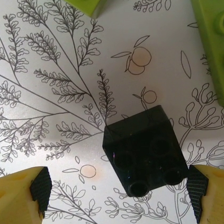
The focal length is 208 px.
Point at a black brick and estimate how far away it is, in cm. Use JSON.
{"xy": [144, 150], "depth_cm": 9.1}
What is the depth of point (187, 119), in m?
0.11
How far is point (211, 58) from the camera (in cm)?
9.1
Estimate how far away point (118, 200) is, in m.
0.12
